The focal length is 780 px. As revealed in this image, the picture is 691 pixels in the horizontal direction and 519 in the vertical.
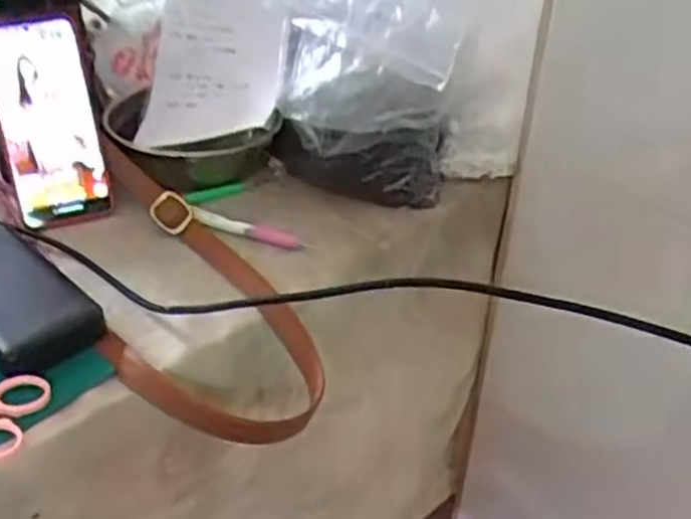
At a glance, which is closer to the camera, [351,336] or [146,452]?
[146,452]

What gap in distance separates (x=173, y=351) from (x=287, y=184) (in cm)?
21.6

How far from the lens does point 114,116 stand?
0.697 meters

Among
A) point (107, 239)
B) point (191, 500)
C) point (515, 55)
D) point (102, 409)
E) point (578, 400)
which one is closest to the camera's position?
point (102, 409)

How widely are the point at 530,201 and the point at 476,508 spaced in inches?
18.82

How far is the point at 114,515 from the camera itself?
51.4 cm

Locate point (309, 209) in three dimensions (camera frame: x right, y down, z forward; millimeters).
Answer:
(-30, -42, 647)

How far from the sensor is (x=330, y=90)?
0.628m

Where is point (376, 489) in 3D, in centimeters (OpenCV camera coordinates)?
(3.0, 22.6, 76.5)

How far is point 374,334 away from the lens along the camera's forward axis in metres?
0.677

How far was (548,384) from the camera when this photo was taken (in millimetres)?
771

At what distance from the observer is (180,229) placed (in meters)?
0.624

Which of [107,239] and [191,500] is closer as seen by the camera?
[191,500]

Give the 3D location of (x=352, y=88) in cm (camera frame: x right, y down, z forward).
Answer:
(0.5, -13.7, 62.1)

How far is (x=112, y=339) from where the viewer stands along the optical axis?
1.665ft

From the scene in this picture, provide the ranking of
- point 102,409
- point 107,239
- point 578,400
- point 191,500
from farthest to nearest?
point 578,400
point 107,239
point 191,500
point 102,409

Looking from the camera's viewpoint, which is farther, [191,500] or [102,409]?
[191,500]

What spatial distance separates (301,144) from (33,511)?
0.355 metres

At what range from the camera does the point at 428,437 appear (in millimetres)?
827

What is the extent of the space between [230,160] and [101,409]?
0.263 m

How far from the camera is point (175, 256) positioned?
1.978 feet

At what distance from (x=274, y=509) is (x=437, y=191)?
303 millimetres

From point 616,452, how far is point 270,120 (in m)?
0.451
